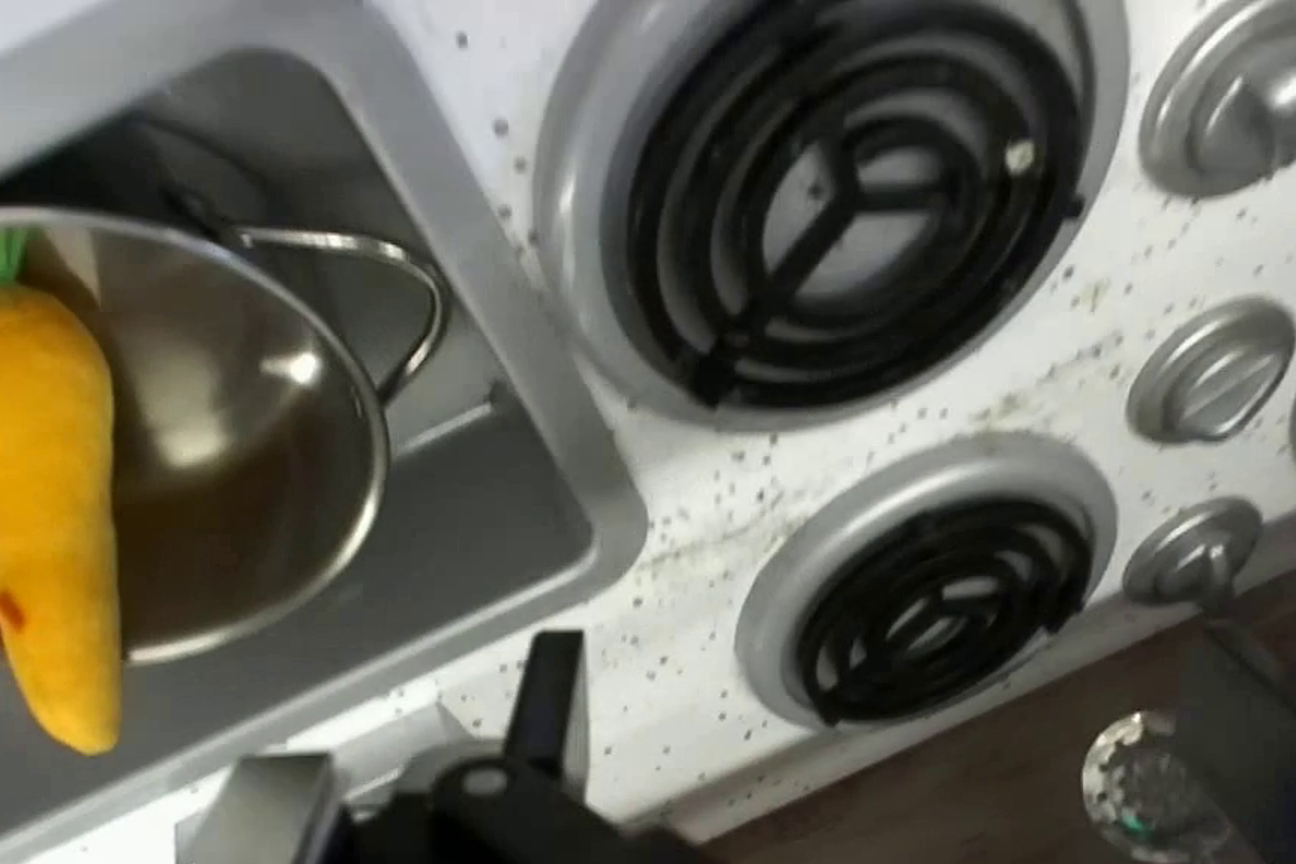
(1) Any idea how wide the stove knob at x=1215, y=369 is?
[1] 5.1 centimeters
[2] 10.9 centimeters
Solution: 1
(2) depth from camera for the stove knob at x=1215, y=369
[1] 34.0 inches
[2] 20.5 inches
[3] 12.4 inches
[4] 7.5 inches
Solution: 3
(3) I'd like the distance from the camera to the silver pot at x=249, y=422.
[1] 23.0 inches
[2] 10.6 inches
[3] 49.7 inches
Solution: 2
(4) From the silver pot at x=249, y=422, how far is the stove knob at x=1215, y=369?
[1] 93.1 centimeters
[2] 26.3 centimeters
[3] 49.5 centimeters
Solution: 2
